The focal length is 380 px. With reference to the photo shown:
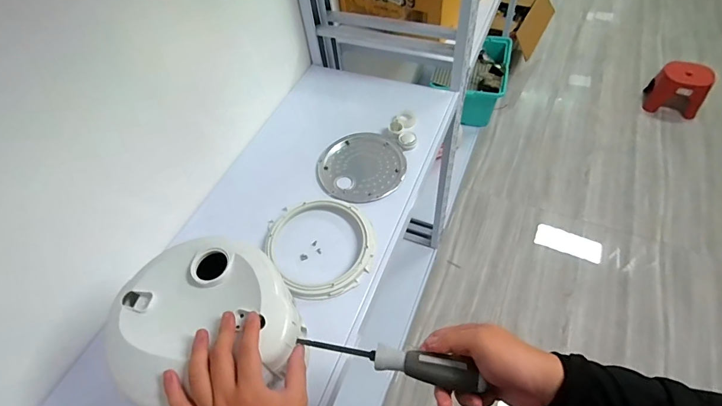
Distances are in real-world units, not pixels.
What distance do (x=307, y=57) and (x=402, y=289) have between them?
1028 millimetres

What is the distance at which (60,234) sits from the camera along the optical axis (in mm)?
739

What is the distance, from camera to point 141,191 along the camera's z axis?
84.5cm

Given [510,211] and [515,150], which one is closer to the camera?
[510,211]

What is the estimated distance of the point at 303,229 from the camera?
2.338ft

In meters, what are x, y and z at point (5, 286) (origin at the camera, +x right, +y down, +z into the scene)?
(-0.637, 0.150, 0.684)

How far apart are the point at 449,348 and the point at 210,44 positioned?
0.80m

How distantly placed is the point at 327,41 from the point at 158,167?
0.55 m

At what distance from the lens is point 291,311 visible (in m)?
0.44

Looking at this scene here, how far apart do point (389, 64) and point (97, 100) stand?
120.5 centimetres

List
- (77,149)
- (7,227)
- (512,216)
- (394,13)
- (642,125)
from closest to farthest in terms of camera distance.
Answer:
(7,227) < (77,149) < (394,13) < (512,216) < (642,125)

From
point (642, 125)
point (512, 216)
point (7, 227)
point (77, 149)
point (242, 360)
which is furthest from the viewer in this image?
point (642, 125)

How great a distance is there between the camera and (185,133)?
0.87 metres

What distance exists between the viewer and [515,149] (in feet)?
6.91

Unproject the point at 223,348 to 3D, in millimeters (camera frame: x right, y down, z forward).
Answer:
(-139, 147, 388)

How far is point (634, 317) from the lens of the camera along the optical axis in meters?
1.57

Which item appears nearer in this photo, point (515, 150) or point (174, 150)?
point (174, 150)

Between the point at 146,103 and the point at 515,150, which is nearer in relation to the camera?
the point at 146,103

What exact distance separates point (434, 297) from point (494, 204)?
1.895ft

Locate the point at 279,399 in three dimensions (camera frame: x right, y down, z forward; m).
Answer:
(-0.081, 0.196, 0.384)

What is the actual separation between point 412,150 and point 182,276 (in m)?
0.53

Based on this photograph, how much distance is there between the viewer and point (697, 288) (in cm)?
160.7

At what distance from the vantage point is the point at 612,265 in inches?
66.64
